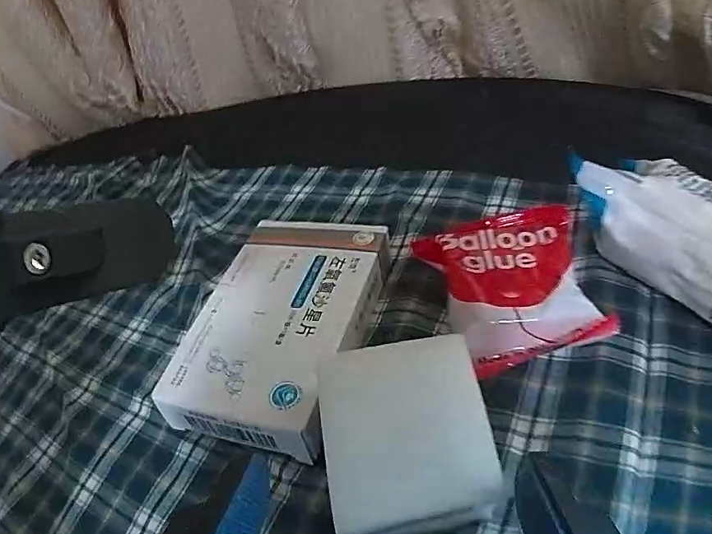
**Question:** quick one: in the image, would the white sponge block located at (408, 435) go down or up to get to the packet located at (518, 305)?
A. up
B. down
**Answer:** A

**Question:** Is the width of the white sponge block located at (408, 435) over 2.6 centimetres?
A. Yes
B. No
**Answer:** A

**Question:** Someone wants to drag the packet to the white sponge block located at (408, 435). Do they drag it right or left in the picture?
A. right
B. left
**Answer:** B

